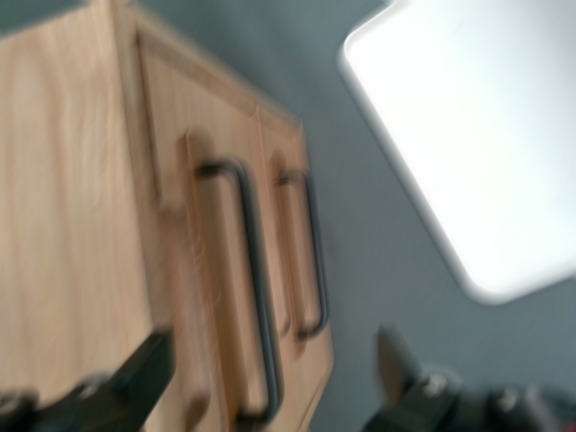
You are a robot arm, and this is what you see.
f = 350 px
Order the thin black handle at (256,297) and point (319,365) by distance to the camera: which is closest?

The thin black handle at (256,297)

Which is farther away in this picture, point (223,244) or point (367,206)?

Point (367,206)

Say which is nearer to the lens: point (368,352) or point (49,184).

Point (49,184)

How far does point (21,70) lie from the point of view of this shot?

0.195m

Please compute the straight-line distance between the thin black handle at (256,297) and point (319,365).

0.253m

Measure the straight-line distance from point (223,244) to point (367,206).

0.278m

